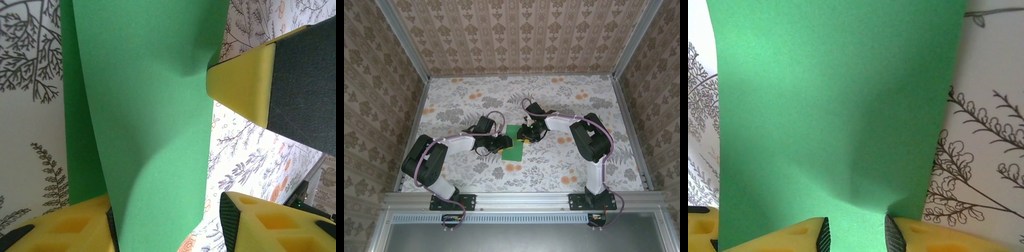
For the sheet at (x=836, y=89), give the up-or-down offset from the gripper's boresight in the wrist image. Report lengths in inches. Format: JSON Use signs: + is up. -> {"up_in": 1.9}
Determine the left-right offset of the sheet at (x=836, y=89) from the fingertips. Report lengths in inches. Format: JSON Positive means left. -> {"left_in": 0.3}
